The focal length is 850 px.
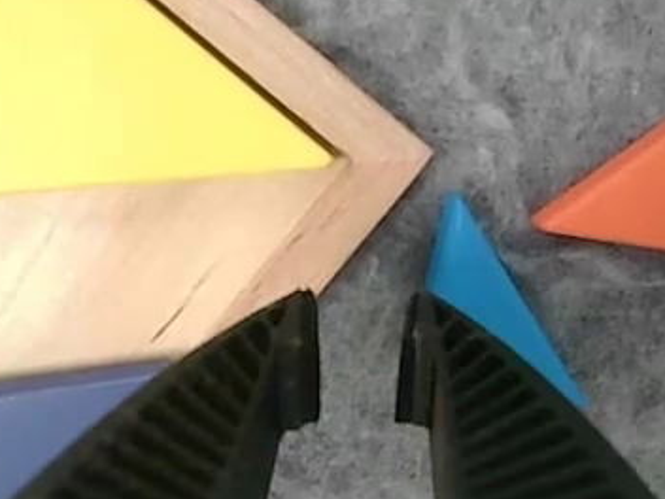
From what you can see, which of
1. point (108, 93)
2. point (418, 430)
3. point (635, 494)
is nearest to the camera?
point (635, 494)

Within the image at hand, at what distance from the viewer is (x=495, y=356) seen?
0.12 meters

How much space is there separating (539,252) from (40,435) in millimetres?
93

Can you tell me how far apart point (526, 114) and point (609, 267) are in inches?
1.31

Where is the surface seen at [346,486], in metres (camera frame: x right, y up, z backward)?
(0.003, -0.045, -0.165)

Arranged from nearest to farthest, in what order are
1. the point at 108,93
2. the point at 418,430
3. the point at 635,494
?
the point at 635,494, the point at 108,93, the point at 418,430

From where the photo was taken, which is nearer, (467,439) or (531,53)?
(467,439)

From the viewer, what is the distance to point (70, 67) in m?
0.14

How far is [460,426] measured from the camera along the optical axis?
0.10 metres

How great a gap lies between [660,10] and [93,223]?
0.361ft

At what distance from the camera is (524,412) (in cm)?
10.6

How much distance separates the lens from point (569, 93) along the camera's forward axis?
0.506 feet

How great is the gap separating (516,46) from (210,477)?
0.10 meters

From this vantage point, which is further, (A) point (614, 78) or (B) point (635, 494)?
(A) point (614, 78)

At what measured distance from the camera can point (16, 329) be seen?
155 millimetres

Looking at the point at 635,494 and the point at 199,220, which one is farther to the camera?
the point at 199,220

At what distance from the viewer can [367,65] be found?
151mm

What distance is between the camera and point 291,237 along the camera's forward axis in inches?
5.95

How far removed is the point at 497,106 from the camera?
154mm

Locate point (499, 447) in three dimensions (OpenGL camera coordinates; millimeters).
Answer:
(20, -23, -101)

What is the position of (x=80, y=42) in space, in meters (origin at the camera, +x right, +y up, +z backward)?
(-0.041, 0.034, -0.139)

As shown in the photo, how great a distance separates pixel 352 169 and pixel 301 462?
0.06m

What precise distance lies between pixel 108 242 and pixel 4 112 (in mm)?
28
